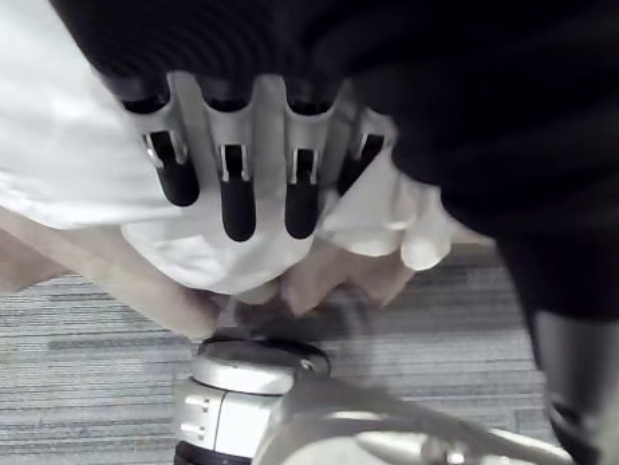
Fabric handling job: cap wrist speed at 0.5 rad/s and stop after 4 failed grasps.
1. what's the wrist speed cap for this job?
0.5 rad/s
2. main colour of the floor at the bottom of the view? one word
Gray
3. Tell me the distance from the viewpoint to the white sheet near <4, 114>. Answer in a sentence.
From the lens, the white sheet near <4, 114> is about 13 cm away.
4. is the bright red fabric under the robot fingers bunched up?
The fabric is white, not red.
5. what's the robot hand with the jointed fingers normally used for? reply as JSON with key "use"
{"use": "grasping and handling objects"}
